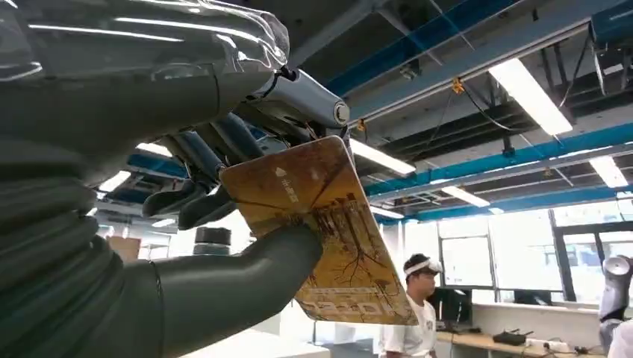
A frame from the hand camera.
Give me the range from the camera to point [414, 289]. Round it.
195 centimeters.
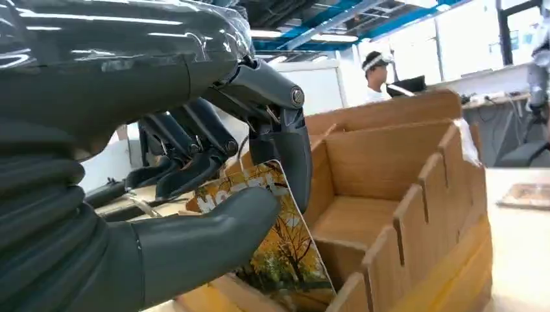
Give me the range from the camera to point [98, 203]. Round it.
89 centimeters.
